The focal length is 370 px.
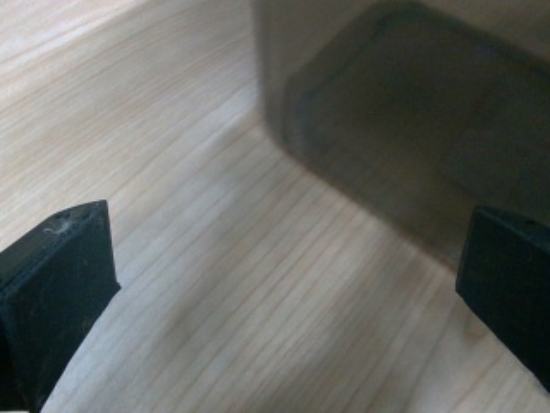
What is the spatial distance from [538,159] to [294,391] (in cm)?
13.7

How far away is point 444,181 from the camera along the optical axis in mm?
152

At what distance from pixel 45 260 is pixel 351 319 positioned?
94 mm

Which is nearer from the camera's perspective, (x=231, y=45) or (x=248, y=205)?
(x=248, y=205)

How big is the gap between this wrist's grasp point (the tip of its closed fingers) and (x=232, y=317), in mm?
34

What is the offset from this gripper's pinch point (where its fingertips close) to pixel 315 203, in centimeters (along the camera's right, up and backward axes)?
(1.3, 0.9, -2.9)

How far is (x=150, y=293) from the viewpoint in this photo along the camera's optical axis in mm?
122

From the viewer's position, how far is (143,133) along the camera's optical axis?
0.15 metres

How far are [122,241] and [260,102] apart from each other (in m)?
0.08

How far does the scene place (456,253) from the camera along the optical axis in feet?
0.46

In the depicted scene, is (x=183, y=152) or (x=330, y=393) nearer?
(x=330, y=393)

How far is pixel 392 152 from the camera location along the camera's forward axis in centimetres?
15.7

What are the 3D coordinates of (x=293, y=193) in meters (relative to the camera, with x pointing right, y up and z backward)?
(0.007, 0.005, -0.144)

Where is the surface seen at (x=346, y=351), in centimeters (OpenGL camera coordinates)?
(2.2, -4.6, -12.0)

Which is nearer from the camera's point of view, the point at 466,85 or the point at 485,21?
the point at 466,85

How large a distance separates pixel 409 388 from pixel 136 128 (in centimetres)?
13.8

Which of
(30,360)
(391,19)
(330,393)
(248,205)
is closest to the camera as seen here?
(30,360)

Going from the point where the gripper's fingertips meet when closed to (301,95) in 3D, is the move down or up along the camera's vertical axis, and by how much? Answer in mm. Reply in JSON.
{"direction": "up", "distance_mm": 57}

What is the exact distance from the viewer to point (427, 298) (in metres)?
0.13

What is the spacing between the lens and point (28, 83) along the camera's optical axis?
0.16 metres

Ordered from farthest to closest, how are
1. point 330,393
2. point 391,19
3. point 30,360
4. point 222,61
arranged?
point 391,19, point 222,61, point 330,393, point 30,360

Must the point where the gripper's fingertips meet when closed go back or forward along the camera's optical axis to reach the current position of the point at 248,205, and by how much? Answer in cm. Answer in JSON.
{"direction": "forward", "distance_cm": 2.6}

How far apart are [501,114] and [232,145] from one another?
0.393 ft

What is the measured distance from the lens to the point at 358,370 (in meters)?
0.12

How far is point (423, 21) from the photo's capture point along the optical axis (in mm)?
197

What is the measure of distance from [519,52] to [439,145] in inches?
3.11

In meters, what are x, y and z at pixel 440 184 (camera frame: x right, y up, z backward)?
(0.065, 0.008, -0.152)
